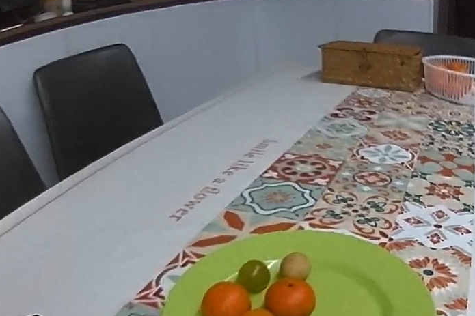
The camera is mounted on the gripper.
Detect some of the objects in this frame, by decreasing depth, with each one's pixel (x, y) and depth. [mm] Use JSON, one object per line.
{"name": "black chair", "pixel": [93, 103], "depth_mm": 1085}
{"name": "brown tissue box", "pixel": [387, 66], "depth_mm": 961}
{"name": "beige round fruit", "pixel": [296, 265], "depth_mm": 366}
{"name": "green fruit", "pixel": [254, 276], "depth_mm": 361}

